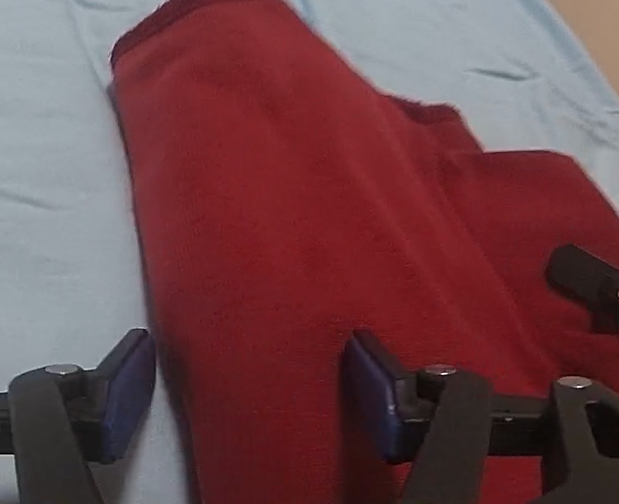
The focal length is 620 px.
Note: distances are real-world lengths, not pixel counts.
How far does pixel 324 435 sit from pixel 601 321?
0.536 feet

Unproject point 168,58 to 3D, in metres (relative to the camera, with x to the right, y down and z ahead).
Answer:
(-0.057, -0.078, 0.237)

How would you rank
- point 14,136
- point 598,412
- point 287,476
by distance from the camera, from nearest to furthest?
point 598,412, point 287,476, point 14,136

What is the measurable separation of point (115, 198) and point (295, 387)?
0.104 m

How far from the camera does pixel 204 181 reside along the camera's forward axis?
7.80 inches

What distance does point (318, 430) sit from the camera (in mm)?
141

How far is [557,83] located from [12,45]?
1.582 ft

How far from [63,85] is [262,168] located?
0.098m

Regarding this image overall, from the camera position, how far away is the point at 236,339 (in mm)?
156

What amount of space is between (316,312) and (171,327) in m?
0.049

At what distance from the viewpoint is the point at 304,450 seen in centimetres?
13.9

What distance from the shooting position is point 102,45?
0.843 ft

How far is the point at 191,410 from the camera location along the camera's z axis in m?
0.157

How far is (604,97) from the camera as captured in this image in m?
0.602

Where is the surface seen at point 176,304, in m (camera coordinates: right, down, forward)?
(-0.039, 0.016, 0.181)

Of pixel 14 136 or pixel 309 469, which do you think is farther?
pixel 14 136

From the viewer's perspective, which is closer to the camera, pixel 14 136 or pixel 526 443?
pixel 526 443

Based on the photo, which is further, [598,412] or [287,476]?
[287,476]

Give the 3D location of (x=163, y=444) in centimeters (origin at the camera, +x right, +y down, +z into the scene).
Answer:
(-3.8, 5.2, 15.7)

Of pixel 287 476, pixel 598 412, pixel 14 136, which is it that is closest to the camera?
pixel 598 412

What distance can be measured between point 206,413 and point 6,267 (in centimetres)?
7.9

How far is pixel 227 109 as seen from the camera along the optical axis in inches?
8.64

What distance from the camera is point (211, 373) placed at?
0.155 m
